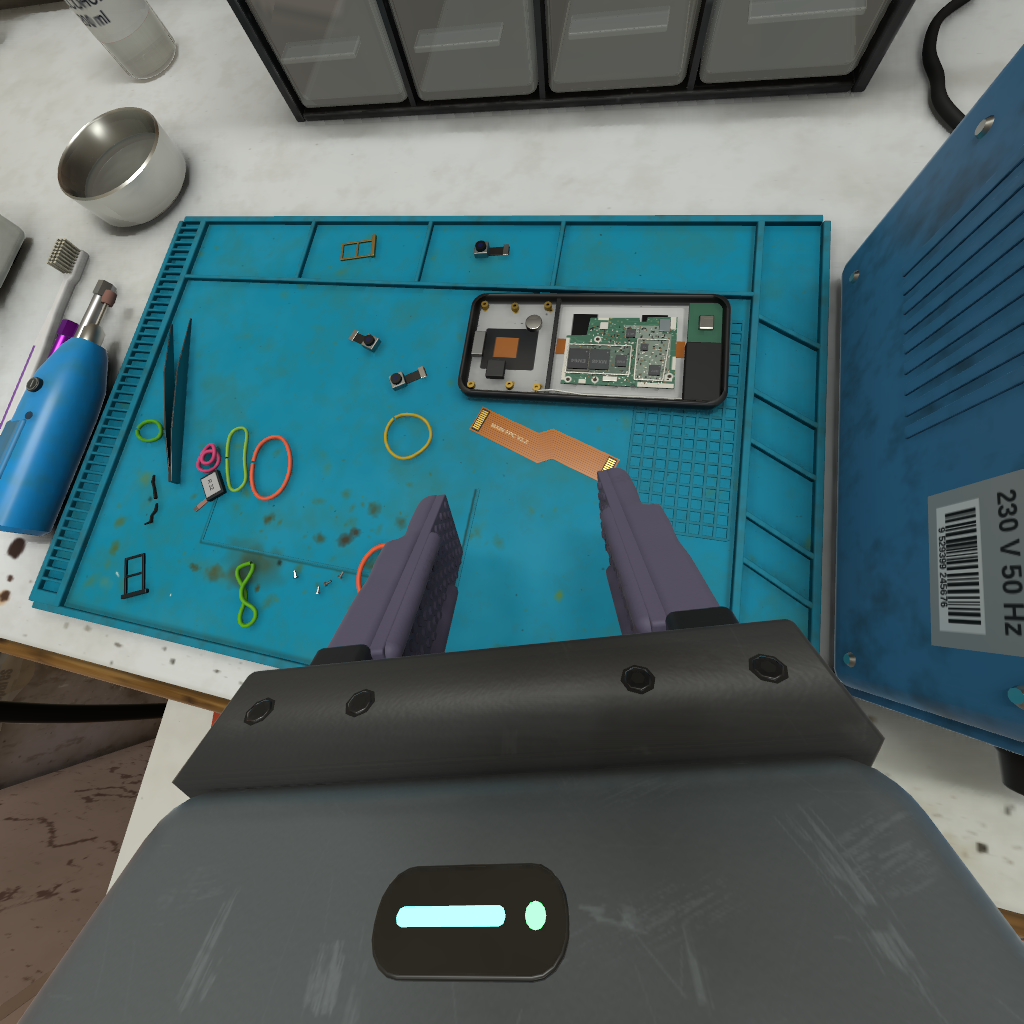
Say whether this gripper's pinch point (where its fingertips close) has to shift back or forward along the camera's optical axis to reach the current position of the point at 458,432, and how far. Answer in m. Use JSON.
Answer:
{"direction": "forward", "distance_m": 0.079}

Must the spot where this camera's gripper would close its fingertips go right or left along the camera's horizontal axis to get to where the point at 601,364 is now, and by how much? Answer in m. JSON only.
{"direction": "right", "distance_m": 0.045}

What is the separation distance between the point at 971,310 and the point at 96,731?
1273mm

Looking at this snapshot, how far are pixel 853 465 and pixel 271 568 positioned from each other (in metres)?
0.306

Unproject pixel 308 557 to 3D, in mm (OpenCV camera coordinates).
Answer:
(-119, 27, 230)

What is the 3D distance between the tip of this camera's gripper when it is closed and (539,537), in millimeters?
60

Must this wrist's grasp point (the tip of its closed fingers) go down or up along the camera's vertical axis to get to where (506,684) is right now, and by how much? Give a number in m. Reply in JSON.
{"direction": "down", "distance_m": 0.026}

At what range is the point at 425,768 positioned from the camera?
0.171 ft

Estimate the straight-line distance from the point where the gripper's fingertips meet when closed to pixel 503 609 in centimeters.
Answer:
7.3

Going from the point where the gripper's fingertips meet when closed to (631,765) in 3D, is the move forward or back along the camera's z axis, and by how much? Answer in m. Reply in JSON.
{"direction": "back", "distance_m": 0.104}

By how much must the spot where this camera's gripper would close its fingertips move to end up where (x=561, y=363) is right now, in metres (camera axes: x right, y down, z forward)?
(0.023, -0.087, 0.074)

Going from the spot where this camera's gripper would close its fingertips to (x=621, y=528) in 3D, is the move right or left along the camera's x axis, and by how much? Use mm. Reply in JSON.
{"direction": "right", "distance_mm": 25}

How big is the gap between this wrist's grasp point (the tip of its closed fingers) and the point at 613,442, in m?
0.089

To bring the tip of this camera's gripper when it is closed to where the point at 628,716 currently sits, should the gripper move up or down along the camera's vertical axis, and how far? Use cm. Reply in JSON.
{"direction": "down", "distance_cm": 2.7}

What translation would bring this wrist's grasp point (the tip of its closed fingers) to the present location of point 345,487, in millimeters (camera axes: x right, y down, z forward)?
(-105, -15, 82)

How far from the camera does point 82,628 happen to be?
9.71 inches

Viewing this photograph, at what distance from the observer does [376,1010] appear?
34 millimetres

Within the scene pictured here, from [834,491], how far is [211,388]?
379mm

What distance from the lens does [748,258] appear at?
0.745ft

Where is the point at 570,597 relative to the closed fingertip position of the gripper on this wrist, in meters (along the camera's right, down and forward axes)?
(0.025, 0.043, 0.049)
